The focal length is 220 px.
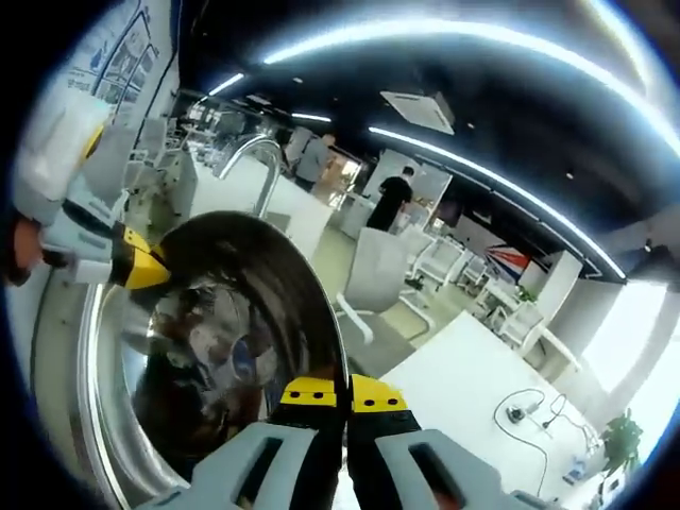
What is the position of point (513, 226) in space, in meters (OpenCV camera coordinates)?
(3.973, -0.876, 4.391)

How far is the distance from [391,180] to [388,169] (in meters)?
1.22

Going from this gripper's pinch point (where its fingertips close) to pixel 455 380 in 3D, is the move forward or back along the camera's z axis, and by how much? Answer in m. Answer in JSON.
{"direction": "forward", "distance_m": 0.438}

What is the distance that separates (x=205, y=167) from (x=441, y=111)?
9.532 ft

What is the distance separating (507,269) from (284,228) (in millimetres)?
5129

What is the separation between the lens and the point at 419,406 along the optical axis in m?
0.42

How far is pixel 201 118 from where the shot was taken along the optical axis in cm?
396.9

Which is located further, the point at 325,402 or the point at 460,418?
the point at 460,418

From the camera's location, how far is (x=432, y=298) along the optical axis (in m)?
3.52

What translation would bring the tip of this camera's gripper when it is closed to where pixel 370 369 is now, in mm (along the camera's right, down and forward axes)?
(78, 423, 804)

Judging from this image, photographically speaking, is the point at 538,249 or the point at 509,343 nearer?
the point at 509,343

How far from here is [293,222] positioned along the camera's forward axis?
177.3 cm

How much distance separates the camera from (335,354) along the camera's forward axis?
0.11 meters

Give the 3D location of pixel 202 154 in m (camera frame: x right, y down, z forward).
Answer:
(-1.317, -0.963, 1.513)

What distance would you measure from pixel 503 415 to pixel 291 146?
19.368 feet

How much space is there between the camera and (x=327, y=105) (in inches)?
155.79

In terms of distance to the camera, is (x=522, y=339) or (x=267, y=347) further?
(x=522, y=339)

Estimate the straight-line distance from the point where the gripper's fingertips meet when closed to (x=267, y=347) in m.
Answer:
0.07

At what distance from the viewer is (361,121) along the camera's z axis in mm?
4160

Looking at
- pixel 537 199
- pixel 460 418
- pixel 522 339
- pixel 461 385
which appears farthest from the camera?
pixel 537 199

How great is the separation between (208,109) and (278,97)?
1.96 meters

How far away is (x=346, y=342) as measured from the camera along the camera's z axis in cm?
103.8

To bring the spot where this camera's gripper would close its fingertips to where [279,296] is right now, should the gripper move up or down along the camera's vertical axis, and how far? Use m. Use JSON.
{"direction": "up", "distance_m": 0.034}

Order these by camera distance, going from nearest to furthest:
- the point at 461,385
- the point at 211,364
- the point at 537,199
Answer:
the point at 211,364 < the point at 461,385 < the point at 537,199

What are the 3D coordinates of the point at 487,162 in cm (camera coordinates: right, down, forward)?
(240.6, -177.6, 314.8)

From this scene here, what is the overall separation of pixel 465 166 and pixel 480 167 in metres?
0.40

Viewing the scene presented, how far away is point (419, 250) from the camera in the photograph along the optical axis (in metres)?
2.39
